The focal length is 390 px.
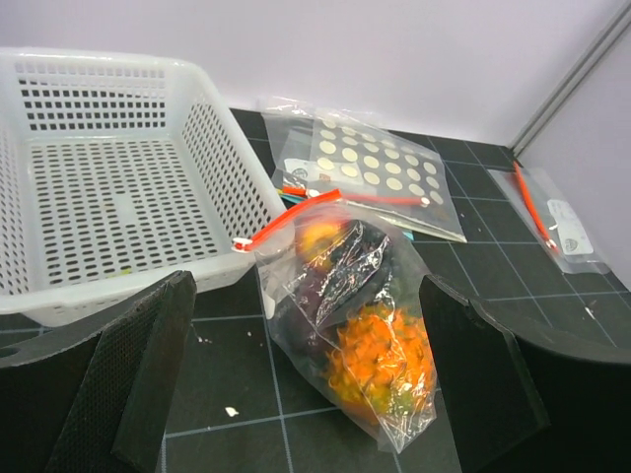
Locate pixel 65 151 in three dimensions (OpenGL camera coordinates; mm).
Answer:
(-319, 111, -486)

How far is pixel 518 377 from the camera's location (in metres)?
0.081

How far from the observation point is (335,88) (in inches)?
28.50

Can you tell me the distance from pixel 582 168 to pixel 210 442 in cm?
87.2

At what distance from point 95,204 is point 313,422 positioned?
0.344 meters

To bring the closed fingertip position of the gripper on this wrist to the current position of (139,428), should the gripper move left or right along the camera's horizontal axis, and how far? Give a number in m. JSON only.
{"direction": "left", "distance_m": 0.044}

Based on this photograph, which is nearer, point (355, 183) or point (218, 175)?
point (218, 175)

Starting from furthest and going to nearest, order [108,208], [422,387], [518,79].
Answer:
[518,79]
[108,208]
[422,387]

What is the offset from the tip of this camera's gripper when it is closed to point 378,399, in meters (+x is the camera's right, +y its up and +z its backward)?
(0.052, -0.109, -0.155)

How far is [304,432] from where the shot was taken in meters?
0.359

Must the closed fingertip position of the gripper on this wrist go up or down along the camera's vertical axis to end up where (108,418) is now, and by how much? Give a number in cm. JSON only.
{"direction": "down", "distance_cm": 2.3}

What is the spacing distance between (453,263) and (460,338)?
1.635ft

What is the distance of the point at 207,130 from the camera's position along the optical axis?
0.508m

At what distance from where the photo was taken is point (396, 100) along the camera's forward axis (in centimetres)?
77.8

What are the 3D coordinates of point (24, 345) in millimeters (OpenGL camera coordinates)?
(-63, -23, -82)

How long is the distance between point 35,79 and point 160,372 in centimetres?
47.6

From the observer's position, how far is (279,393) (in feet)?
1.231

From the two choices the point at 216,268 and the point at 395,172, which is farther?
the point at 395,172

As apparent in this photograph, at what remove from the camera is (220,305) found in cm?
41.8

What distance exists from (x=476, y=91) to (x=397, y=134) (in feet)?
0.637

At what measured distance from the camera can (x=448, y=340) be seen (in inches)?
4.81

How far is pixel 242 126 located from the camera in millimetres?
647

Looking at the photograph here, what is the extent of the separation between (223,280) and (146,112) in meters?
0.302

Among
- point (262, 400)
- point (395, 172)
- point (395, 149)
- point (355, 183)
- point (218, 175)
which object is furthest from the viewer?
point (395, 149)

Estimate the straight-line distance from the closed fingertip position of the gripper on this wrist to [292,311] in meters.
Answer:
0.191

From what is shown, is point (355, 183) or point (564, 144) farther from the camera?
point (564, 144)

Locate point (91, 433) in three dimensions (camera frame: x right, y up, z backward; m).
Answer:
(-0.047, -0.041, -0.080)
